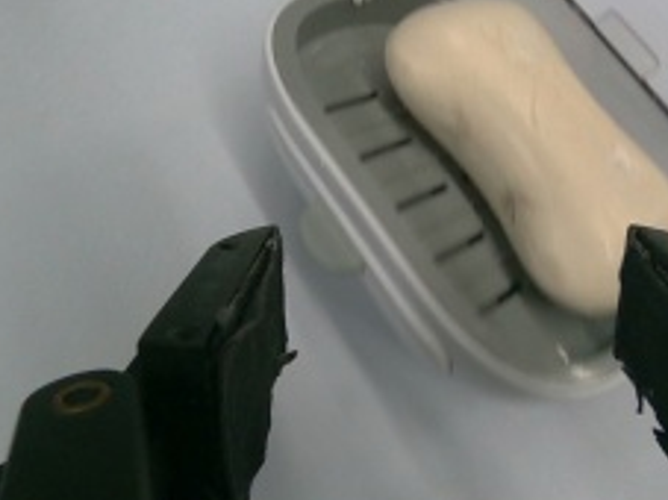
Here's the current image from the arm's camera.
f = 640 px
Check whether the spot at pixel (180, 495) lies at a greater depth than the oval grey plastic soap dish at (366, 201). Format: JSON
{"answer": false}
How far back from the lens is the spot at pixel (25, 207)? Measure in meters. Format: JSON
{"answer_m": 0.215}
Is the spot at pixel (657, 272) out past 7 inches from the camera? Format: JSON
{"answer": false}
